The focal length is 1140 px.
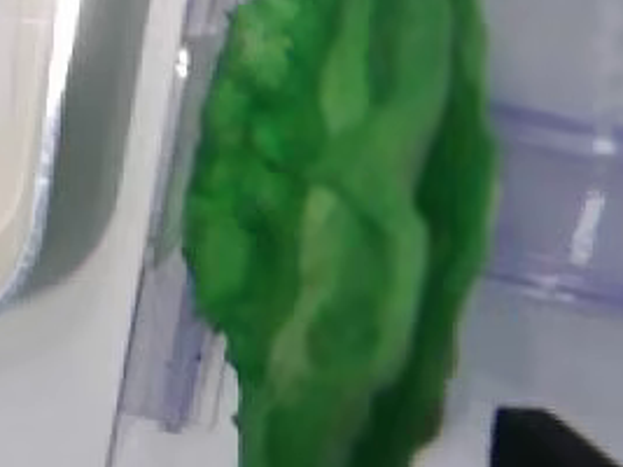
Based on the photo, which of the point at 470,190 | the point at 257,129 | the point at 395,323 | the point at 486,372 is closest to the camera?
the point at 395,323

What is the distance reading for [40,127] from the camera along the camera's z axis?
8.01 inches

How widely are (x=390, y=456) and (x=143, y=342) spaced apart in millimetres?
121

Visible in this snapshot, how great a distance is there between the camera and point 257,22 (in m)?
0.200

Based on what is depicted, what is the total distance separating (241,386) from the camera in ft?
0.716

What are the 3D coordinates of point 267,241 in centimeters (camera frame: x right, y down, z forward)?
(-0.8, 0.1, 20.5)

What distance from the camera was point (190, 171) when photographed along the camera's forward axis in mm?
211

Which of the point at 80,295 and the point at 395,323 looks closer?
the point at 395,323

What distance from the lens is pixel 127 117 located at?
220 millimetres

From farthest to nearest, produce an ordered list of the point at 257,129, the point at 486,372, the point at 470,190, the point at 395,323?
the point at 486,372 > the point at 257,129 > the point at 470,190 > the point at 395,323

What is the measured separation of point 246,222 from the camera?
0.205 meters

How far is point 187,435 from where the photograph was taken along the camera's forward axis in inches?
9.29

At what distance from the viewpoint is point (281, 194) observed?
0.200 m

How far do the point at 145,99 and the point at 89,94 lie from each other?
0.011 m

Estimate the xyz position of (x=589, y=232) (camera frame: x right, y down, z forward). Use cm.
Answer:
(5.1, 0.0, 21.7)

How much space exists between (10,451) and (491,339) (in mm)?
104

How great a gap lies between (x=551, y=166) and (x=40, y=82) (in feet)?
0.318

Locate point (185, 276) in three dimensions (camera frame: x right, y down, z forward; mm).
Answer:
(-25, 9, 223)

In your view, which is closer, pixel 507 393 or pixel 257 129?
pixel 257 129

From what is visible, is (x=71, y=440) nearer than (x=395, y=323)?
No

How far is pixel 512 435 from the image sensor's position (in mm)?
112

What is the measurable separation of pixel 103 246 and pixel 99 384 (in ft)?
0.098

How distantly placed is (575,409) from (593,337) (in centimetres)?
1.5
